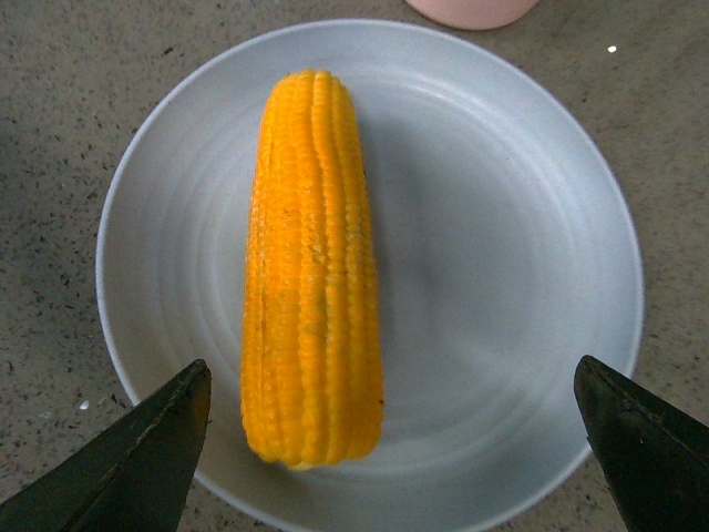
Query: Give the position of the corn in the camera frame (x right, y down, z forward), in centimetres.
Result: -1.4, 2.9, 14.2
